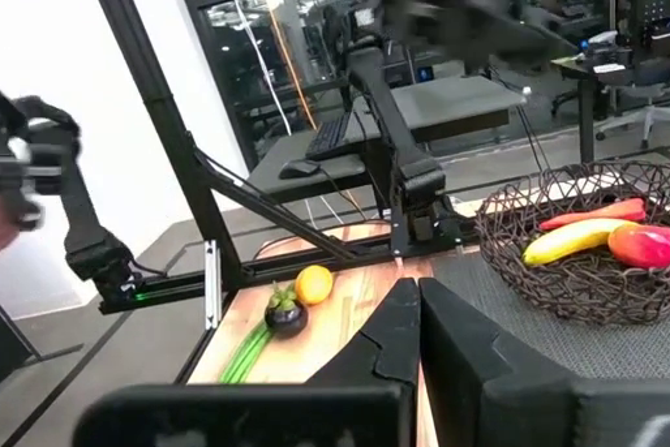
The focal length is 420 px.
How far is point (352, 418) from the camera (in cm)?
3.5
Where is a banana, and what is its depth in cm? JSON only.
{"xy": [584, 235], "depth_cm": 60.6}
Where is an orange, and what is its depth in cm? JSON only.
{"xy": [314, 280], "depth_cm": 68.0}
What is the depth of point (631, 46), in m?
2.075
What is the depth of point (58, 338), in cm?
255.2
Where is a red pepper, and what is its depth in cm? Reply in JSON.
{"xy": [648, 246], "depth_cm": 51.7}
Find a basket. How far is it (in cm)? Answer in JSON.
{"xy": [592, 291], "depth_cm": 45.0}
